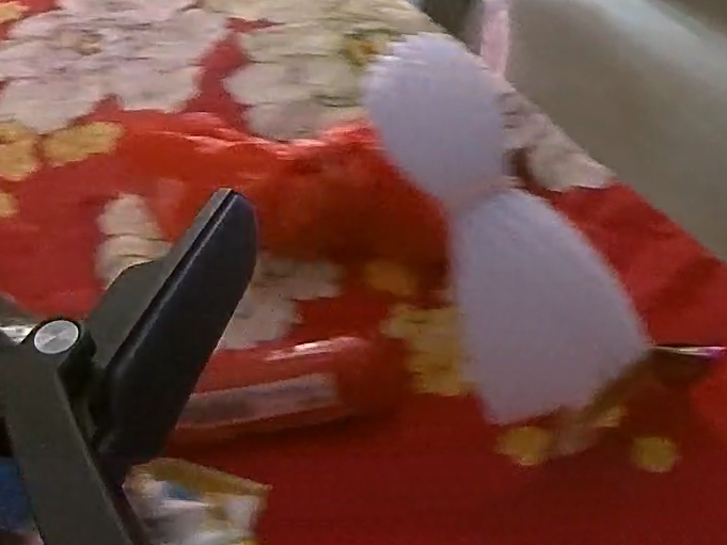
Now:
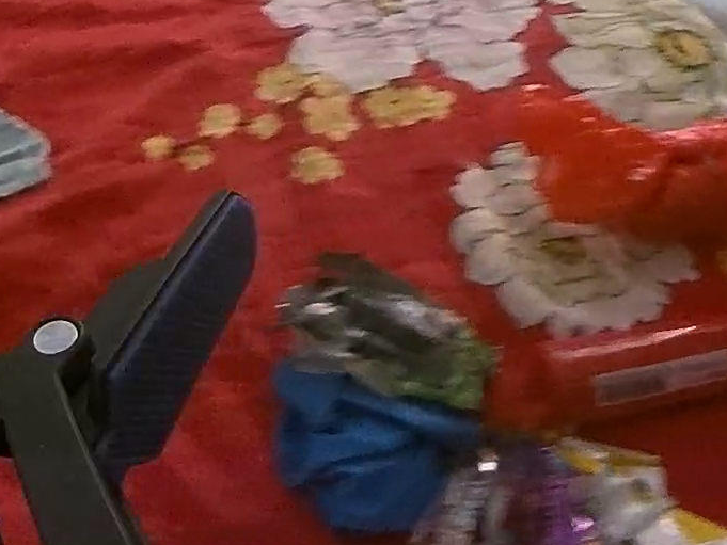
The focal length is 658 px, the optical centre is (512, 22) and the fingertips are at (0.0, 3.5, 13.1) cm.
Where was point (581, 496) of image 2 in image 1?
[148, 518]
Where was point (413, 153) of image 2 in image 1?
[78, 186]
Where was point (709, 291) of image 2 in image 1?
[346, 308]
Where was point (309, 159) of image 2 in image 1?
out of view
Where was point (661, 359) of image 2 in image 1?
[258, 382]
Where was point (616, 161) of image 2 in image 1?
[224, 178]
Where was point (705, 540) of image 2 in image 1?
out of view
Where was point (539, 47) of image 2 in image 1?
[217, 68]
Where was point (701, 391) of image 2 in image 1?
[312, 417]
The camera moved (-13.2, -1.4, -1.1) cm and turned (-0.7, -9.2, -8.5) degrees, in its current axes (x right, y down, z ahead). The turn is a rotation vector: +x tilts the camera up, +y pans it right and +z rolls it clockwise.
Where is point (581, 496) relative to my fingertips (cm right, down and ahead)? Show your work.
Same point in image 1: (148, 518)
Lens distortion: too large to triangulate
Estimated depth ~ 16.1 cm
Right of the camera ~ 2.1 cm
Down from the camera ~ 14.4 cm
Offset = (right, down, depth) - fingertips = (2.1, 14.4, 16.1) - (0.0, 3.5, 13.1) = (2.1, 10.9, 3.0) cm
Would the fingertips close on that exact spot? no
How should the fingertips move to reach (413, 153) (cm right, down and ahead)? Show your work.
Same point in image 1: (78, 186)
Lens distortion: too large to triangulate
Estimated depth ~ 30.8 cm
Right of the camera ~ -4.8 cm
Down from the camera ~ 6.3 cm
Offset = (right, down, depth) - fingertips = (-4.8, 6.3, 30.8) - (0.0, 3.5, 13.1) = (-4.8, 2.8, 17.7) cm
Would the fingertips close on that exact spot? no
